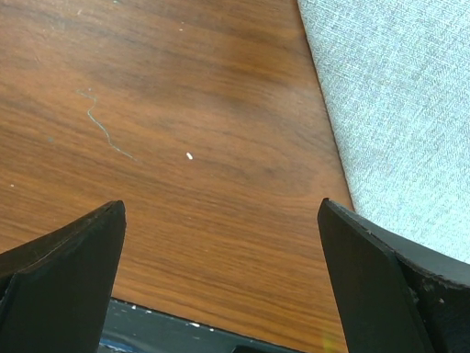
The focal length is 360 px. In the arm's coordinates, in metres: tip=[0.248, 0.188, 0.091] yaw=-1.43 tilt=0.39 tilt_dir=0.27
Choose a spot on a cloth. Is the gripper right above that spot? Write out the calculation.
Cloth: pixel (407, 16)
Where the gripper would land: (229, 131)
Offset right in the image ≈ 0.090 m
Offset up in the image ≈ 0.067 m
Image right, in the arm's axes = (cos(yaw), sin(yaw)) = (cos(-1.43), sin(-1.43)) = (0.140, -0.990)
Image up, in the arm's axes = (-sin(yaw), cos(yaw)) = (0.990, 0.140)
Move = offset right * image right + offset up * image up = 0.090 * (0.140, -0.990) + 0.067 * (0.990, 0.140) = (0.079, -0.080) m
Target = tip + move = (0.248, 0.188) + (0.079, -0.080) = (0.327, 0.108) m
Distance to move = sqrt(0.079^2 + (-0.080)^2) = 0.112 m
Lined up (within 0.02 m)? 0.112 >= 0.02, so no
